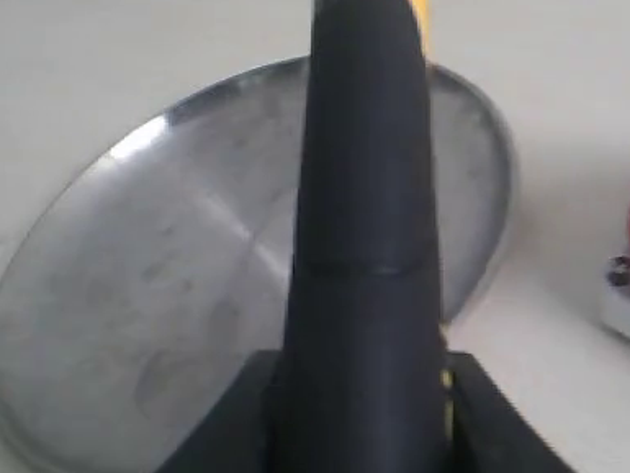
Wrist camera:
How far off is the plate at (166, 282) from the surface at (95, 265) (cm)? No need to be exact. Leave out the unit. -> 5
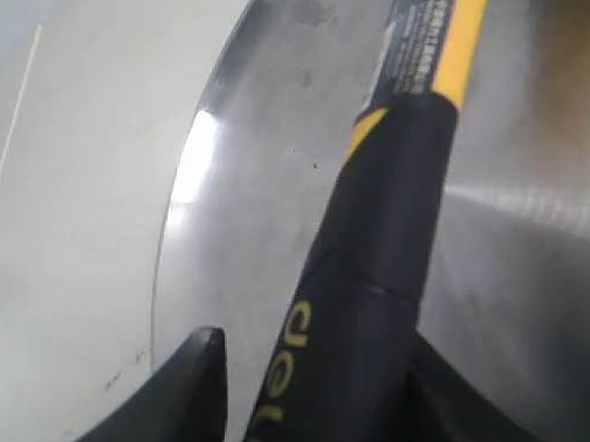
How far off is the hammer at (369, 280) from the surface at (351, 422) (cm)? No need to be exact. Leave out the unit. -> 2
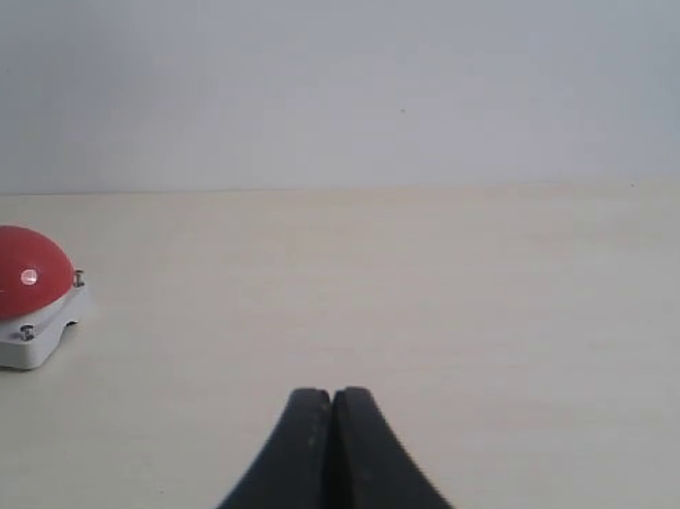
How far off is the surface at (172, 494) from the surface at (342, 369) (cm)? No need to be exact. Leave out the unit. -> 13
